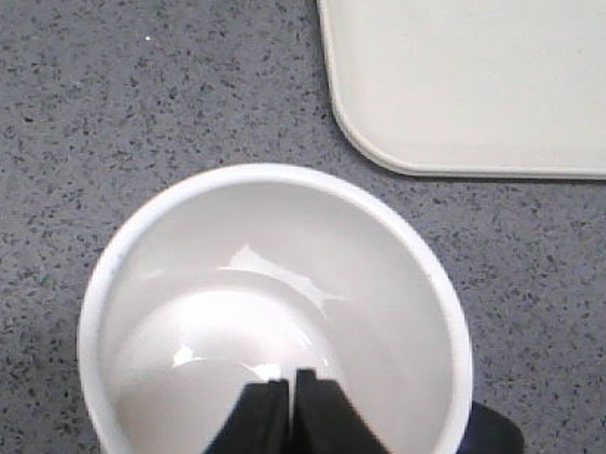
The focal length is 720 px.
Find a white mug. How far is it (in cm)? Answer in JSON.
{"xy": [244, 270], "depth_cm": 22.3}
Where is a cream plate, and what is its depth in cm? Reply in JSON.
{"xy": [556, 58], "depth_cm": 34.2}
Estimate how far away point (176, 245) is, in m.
0.195
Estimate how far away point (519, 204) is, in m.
0.307
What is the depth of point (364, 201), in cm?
18.9
